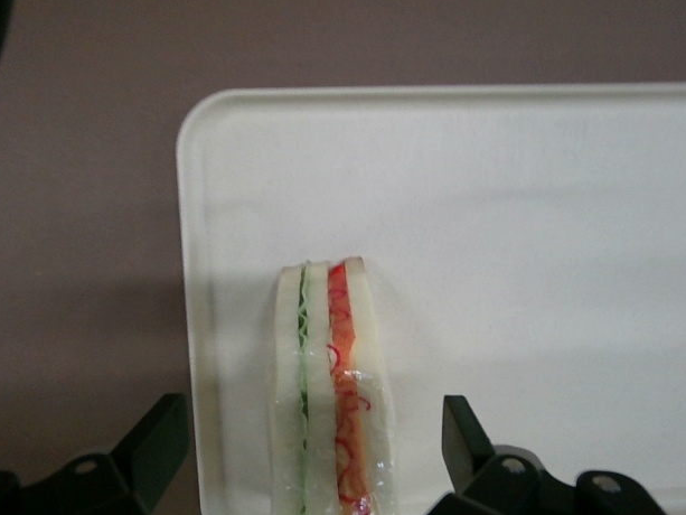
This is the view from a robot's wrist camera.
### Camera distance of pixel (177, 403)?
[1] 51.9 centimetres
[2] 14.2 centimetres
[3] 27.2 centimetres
2

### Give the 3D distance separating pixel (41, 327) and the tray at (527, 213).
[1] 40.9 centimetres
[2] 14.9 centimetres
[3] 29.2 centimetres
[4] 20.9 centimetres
3

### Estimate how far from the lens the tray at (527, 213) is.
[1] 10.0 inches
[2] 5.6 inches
1

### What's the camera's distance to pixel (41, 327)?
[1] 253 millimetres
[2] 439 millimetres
1

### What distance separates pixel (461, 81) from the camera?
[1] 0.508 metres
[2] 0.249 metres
2

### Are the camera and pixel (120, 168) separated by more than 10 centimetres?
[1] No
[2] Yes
2

